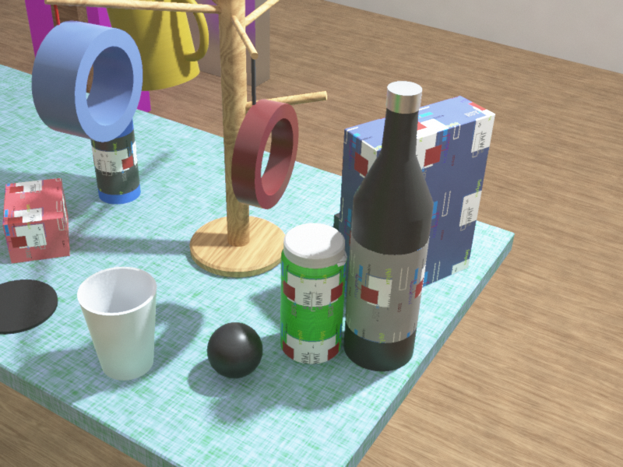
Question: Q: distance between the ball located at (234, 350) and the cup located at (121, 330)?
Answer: 11.0 centimeters

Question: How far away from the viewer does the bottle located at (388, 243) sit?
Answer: 72.5 centimeters

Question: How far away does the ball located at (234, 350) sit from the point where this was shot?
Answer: 76.8 centimeters

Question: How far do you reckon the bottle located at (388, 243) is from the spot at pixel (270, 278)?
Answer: 25.3 centimeters

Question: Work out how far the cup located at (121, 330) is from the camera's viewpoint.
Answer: 74.8 centimeters

